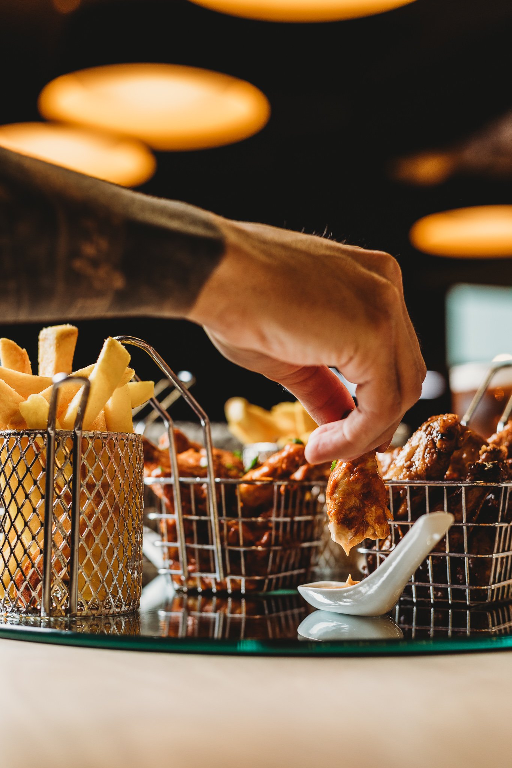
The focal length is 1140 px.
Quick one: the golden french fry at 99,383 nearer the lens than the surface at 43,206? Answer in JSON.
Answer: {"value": false}
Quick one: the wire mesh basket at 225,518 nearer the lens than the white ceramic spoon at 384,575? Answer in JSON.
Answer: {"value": false}
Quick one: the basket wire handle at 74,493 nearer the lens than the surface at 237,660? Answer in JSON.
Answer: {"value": false}
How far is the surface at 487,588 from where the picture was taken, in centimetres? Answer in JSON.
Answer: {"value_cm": 62.1}
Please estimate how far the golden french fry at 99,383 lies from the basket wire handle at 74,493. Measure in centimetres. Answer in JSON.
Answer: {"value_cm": 5.9}
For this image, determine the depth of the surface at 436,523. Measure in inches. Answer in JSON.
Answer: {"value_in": 19.6}
